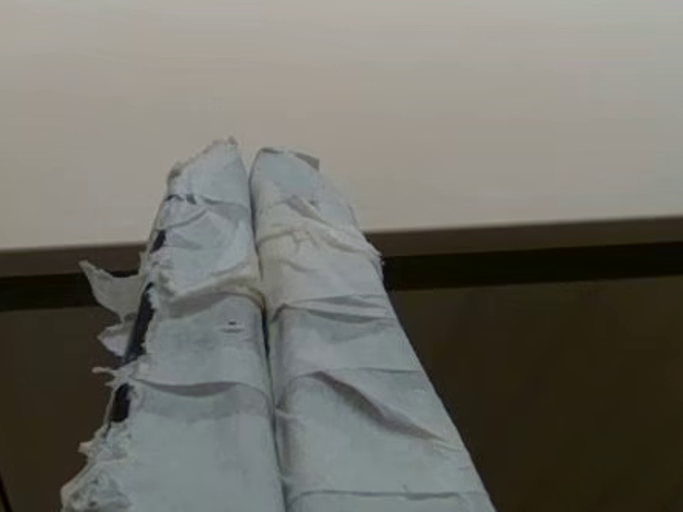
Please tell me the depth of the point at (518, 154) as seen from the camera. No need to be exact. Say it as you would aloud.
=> thirty-six centimetres
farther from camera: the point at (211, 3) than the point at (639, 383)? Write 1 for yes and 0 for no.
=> 0
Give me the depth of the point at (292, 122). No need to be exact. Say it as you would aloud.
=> thirty-six centimetres
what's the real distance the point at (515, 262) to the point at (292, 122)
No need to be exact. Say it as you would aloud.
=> nine centimetres
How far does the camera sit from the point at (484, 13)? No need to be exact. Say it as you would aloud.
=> forty centimetres
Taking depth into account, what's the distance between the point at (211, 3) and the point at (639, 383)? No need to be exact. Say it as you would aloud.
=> twenty-four centimetres
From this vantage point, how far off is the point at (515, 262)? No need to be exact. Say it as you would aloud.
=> thirty-seven centimetres
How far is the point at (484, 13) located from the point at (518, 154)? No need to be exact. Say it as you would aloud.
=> seven centimetres
